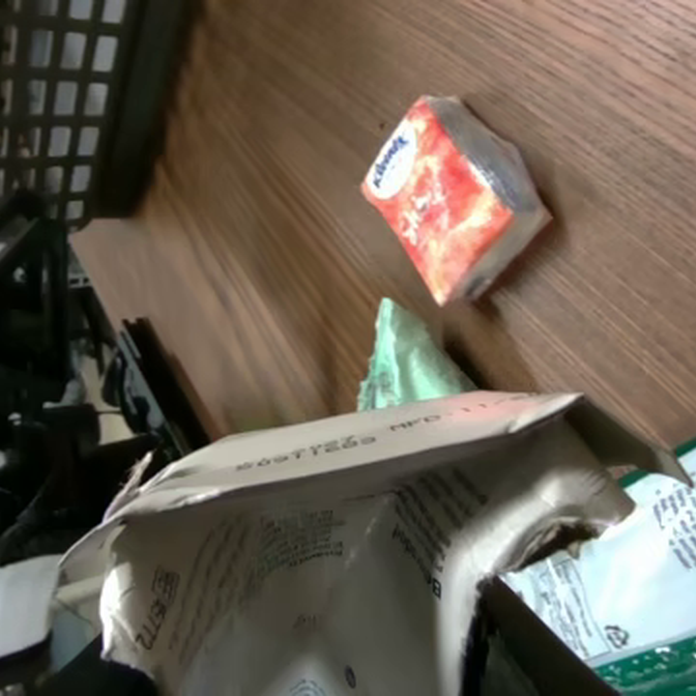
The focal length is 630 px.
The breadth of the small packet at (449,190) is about 5.8 centimetres.
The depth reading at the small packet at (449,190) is 24.7 centimetres.
